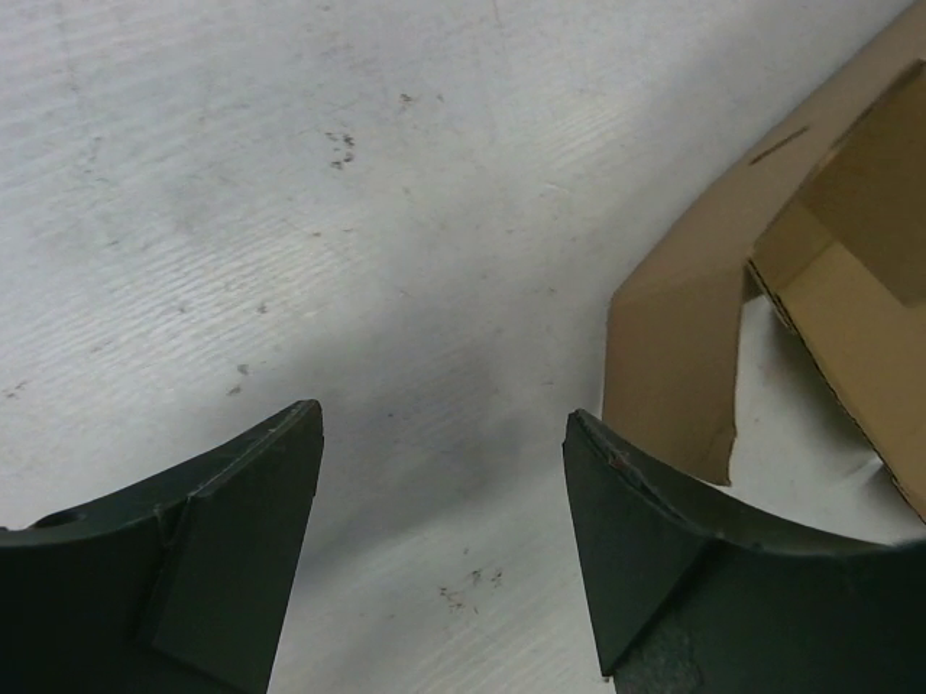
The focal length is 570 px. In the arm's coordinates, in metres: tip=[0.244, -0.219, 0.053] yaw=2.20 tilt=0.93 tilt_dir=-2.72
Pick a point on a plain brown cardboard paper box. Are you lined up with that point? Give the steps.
Plain brown cardboard paper box: pixel (844, 271)
Where the gripper would land if lowered straight down: (414, 406)
Offset right in the picture ≈ 0.175 m
Offset up in the picture ≈ 0.053 m
Picture right, in the arm's axes = (cos(yaw), sin(yaw)) = (cos(2.20), sin(2.20)) = (-0.589, 0.808)
Picture up, in the arm's axes = (-sin(yaw), cos(yaw)) = (-0.808, -0.589)
Move = offset right × picture right + offset up × picture up = 0.175 × (-0.589, 0.808) + 0.053 × (-0.808, -0.589) = (-0.146, 0.110) m
Target = tip + move = (0.244, -0.219) + (-0.146, 0.110) = (0.098, -0.109) m
Length of the move = √((-0.146)² + 0.110²) = 0.183 m
Lined up (within 0.02 m)? 0.183 ≥ 0.02, so no
